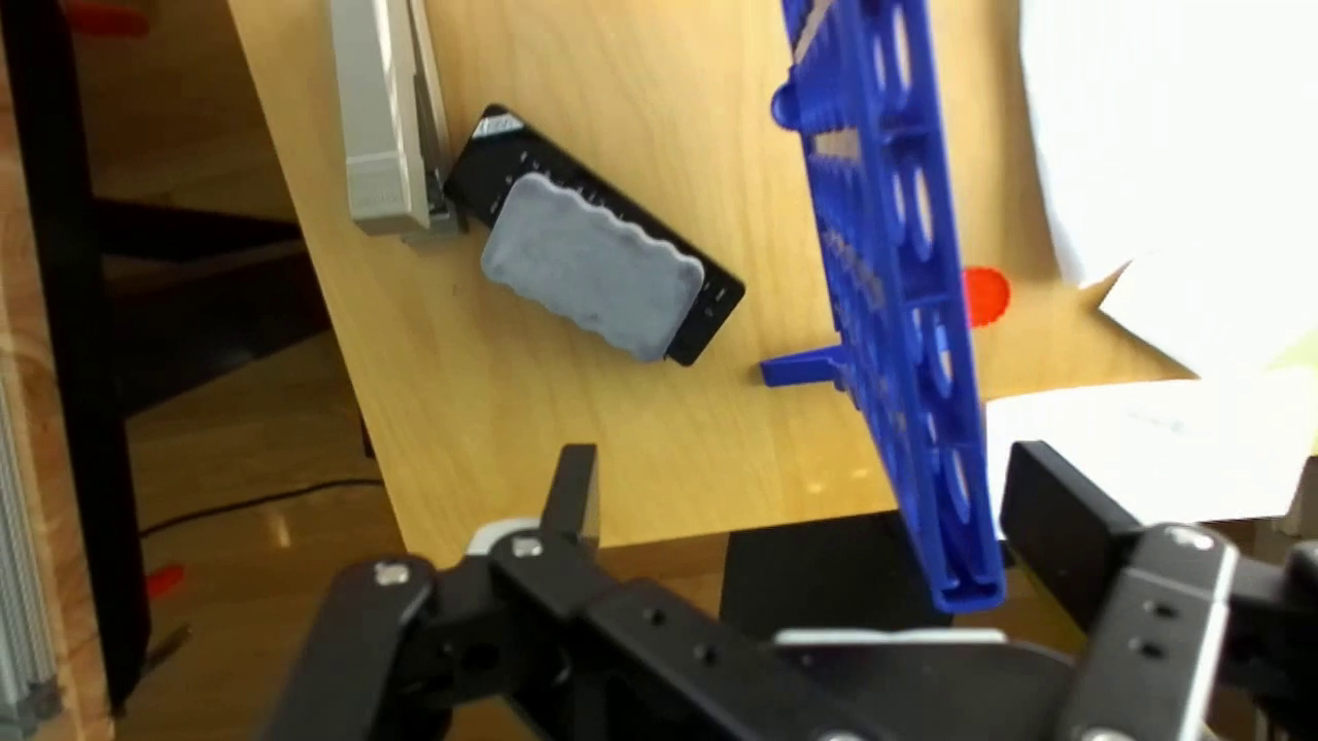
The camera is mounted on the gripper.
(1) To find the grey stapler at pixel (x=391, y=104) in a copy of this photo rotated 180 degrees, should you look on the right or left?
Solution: right
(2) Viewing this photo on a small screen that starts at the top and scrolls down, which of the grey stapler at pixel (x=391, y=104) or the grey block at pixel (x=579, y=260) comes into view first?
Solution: the grey stapler
